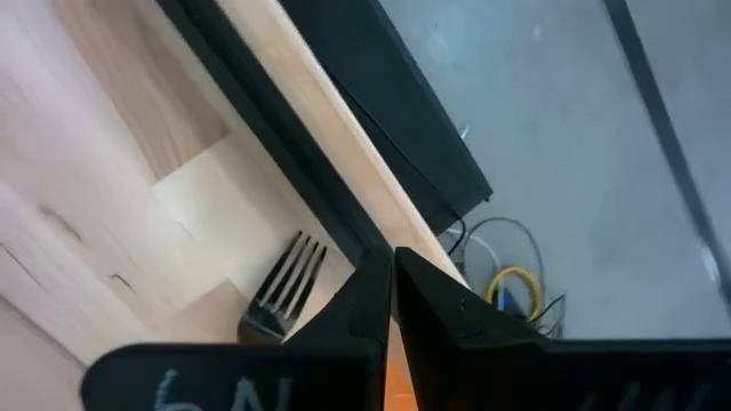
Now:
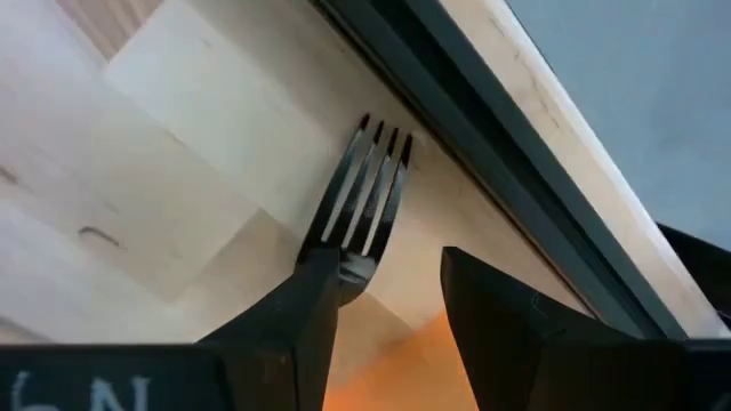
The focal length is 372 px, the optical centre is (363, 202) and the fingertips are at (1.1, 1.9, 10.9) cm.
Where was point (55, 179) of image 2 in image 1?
[105, 242]
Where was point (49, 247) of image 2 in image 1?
[87, 283]
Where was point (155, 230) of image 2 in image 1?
[157, 282]
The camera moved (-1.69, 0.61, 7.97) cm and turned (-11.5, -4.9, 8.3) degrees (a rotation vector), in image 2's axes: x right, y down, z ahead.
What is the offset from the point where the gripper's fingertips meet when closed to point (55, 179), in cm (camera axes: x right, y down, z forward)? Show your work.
Match in image 1: (105, 242)
Lens distortion: small
With the camera's turn undone = (105, 242) rotated by (11.5, 4.9, -8.3) degrees = (154, 200)
Shift in x = 154 - 55 = 99 px
Pixels from centre = 154 - 363 = -209 px
Depth = (focal length * move right - pixels from centre * move ahead) / shift = (372 * (-1.69) - (-209) * 7.97) / 99 = (-628.68 - (-1665.73)) / 99 = 1037.05 / 99 = 10.5 cm
Right of the camera = (x - centre x) * depth / focal length = (55 - 363) * 10.5 / 372 = -8.7 cm
Down from the camera = (y - centre y) * depth / focal length = (179 - 202) * 10.5 / 372 = -0.6 cm
From the fingertips = (right, down, depth) - fingertips = (-8.7, -0.6, 10.5) - (1.1, 1.9, 10.9) = (-9.8, -2.5, -0.4) cm
Between the fingers? no
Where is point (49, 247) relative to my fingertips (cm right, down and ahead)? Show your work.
Match in image 1: (87, 283)
Lens distortion: small
With the camera's turn undone = (87, 283) rotated by (11.5, 4.9, -8.3) degrees = (149, 238)
Shift in x = 149 - 49 = 100 px
Pixels from centre = 149 - 363 = -214 px
Depth = (focal length * move right - pixels from centre * move ahead) / shift = (372 * (-1.69) - (-214) * 7.97) / 100 = (-628.68 - (-1705.58)) / 100 = 1076.9 / 100 = 10.8 cm
Right of the camera = (x - centre x) * depth / focal length = (49 - 363) * 10.8 / 372 = -9.1 cm
Down from the camera = (y - centre y) * depth / focal length = (247 - 202) * 10.8 / 372 = 1.3 cm
From the fingertips = (right, down, depth) - fingertips = (-9.1, 1.3, 10.8) - (1.1, 1.9, 10.9) = (-10.2, -0.6, -0.1) cm
Between the fingers? no
